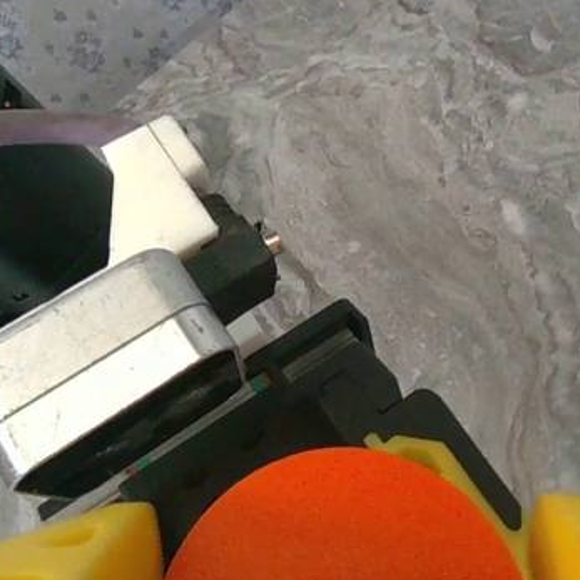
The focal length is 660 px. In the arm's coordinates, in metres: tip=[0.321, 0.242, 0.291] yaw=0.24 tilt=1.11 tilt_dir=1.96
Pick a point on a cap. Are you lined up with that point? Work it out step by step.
Cap: at (343, 550)
Going straight down, the gripper lands at: (343, 528)
Offset right in the picture ≈ 0.003 m
Offset up in the picture ≈ -0.006 m
Picture right, in the arm's axes = (cos(yaw), sin(yaw)) = (cos(0.24), sin(0.24)) = (0.971, 0.238)
Picture up, in the arm's axes = (-sin(yaw), cos(yaw)) = (-0.238, 0.971)
Move = offset right × picture right + offset up × picture up = 0.003 × (0.971, 0.238) + (-0.006) × (-0.238, 0.971) = (0.004, -0.005) m
New position = tip + move = (0.321, 0.242) + (0.004, -0.005) = (0.325, 0.237) m
Length of the move = √(0.004² + (-0.005)²) = 0.006 m
Lined up (within 0.02 m)? 0.006 < 0.02, so yes
